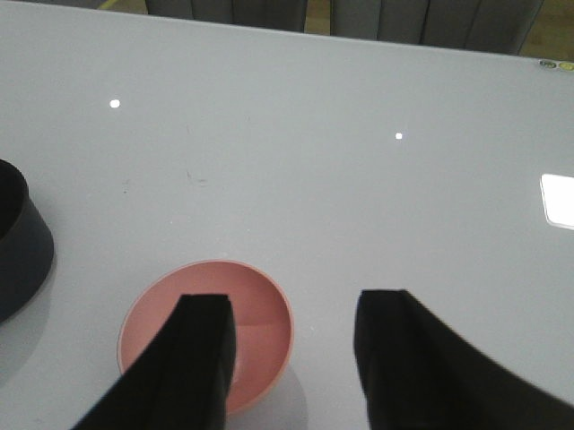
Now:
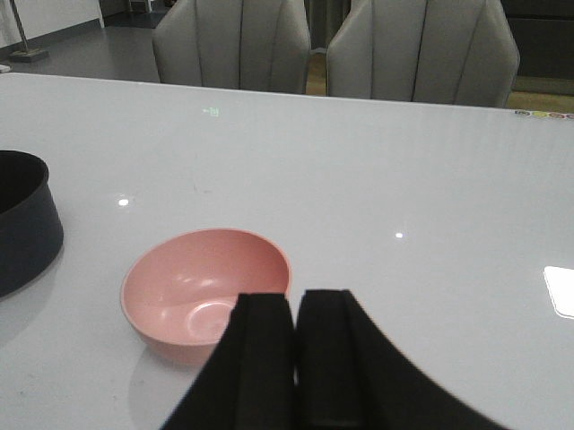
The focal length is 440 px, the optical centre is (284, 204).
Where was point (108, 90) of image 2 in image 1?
[83, 26]
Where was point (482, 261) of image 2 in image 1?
[494, 273]
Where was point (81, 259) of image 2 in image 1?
[74, 274]
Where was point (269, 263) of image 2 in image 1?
[272, 300]
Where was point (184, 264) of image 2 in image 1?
hidden
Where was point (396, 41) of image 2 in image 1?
out of view
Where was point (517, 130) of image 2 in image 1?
[542, 89]
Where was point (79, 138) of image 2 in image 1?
[57, 101]
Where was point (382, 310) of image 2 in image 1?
hidden
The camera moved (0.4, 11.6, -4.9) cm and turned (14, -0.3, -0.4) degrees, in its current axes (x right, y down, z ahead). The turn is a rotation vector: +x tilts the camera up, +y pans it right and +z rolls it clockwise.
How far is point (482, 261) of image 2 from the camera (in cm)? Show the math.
Match in image 1: (494, 273)
Lens distortion: small
Corrected for the turn = (494, 273) rotated by (-14, 0.3, 0.4) degrees = (511, 392)
Disparity in y = 392 - 261 = 131 px
Pixels from centre = 392 - 204 = 188 px
Depth = (focal length × move down - pixels from centre × move ahead) / disparity = (440 × 11.6 - 188 × (-4.9)) / 131 = (5104 - (-921.2)) / 131 = 6025.2 / 131 = 46.0 cm
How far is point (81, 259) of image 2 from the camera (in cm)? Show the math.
Match in image 1: (74, 274)
Lens distortion: small
Corrected for the turn = (74, 274) rotated by (-14, 0.3, 0.4) degrees = (61, 389)
Disparity in y = 389 - 259 = 130 px
Pixels from centre = 389 - 204 = 185 px
Depth = (focal length × move down - pixels from centre × move ahead) / disparity = (440 × 11.6 - 185 × (-4.9)) / 130 = (5104 - (-906.5)) / 130 = 6010.5 / 130 = 46.2 cm
